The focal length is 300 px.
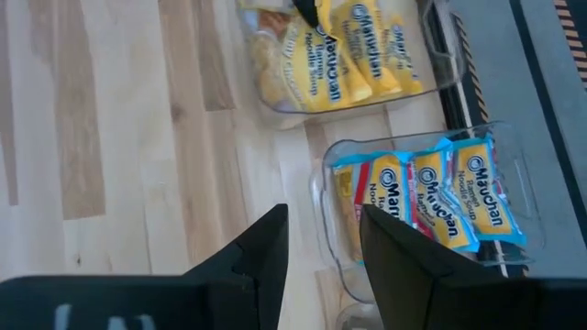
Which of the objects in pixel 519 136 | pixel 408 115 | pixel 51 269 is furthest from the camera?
pixel 519 136

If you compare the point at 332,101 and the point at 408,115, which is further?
the point at 408,115

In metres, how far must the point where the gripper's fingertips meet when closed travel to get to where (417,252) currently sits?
0.044

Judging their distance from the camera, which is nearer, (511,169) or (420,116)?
(511,169)

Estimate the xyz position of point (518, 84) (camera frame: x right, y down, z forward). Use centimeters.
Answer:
(125.5, -46.7, 166.1)

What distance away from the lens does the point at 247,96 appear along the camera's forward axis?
413mm

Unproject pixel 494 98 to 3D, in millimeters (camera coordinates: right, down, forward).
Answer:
(1087, -378, 1615)

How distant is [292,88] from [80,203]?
0.289m

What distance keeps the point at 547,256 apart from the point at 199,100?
75.34 inches

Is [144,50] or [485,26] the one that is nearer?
[144,50]

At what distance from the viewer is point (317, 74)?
358 mm

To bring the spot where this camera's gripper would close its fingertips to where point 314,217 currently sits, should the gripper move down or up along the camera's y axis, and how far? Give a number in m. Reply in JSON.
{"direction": "down", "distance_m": 0.051}

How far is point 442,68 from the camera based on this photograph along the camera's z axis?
0.468 m

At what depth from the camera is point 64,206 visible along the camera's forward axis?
0.347m

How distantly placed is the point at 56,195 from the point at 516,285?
1.448 feet

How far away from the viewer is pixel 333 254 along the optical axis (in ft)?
1.324

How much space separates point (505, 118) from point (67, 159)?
1.914 meters

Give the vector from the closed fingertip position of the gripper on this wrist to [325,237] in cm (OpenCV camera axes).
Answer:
(2.8, 7.8, 29.6)

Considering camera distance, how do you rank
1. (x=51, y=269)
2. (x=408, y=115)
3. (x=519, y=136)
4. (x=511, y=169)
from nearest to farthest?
(x=51, y=269) → (x=511, y=169) → (x=408, y=115) → (x=519, y=136)

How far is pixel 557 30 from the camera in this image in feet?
5.812

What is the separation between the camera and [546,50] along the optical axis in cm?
173.3

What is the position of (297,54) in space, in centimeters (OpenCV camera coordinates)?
(0.1, -13.7, 36.0)

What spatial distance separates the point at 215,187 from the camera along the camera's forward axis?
0.386 meters

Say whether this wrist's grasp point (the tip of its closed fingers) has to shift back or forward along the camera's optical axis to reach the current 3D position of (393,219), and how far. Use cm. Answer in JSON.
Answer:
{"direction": "back", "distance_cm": 1.8}

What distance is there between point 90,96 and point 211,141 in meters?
0.160

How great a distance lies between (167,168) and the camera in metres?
0.378

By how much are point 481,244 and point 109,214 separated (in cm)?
48.5
